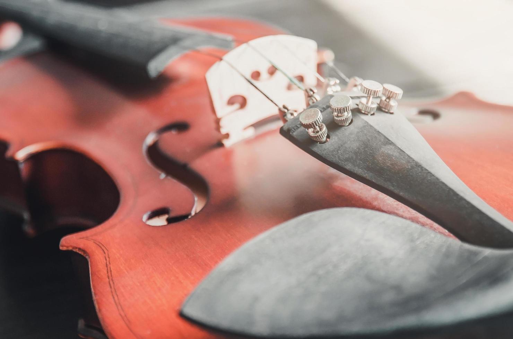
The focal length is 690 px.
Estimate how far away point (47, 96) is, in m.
0.30
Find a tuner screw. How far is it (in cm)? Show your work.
Pixel: (370, 93)
Edges: (365, 113), (372, 80)
Apparent size = √((372 − 365)² + (113 − 80)²) = 34 px
Physical size ≈ 1.0 cm
Distance from the camera = focal length × physical size / apparent size = 690 × 1.0 / 34 = 20.3 cm
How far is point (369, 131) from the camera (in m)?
0.20
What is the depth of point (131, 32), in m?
0.31
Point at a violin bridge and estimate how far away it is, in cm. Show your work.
Pixel: (262, 76)
Edges: (217, 118), (312, 40)
Apparent size = √((312 − 217)² + (118 − 40)²) = 123 px
Physical size ≈ 4.4 cm
Distance from the camera = focal length × physical size / apparent size = 690 × 4.4 / 123 = 24.7 cm
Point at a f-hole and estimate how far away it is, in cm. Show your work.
Pixel: (174, 173)
Edges: (165, 126), (180, 220)
Apparent size = √((180 − 165)² + (220 − 126)²) = 95 px
Physical size ≈ 3.3 cm
Distance from the camera = focal length × physical size / apparent size = 690 × 3.3 / 95 = 24.0 cm
